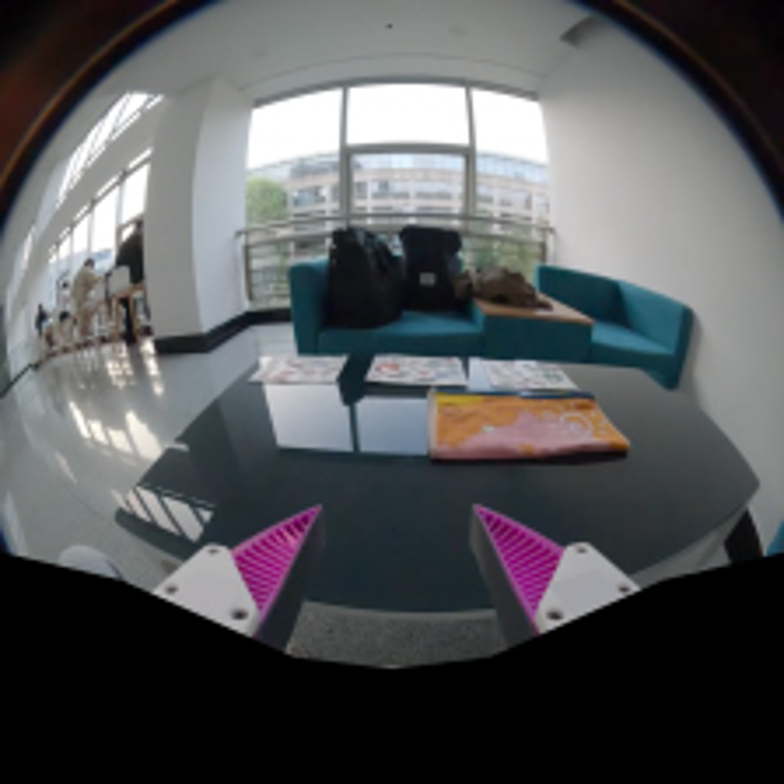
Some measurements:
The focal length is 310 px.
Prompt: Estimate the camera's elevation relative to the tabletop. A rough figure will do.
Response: It's 28 centimetres up.

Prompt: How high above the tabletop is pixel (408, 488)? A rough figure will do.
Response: Its height is 0 centimetres.

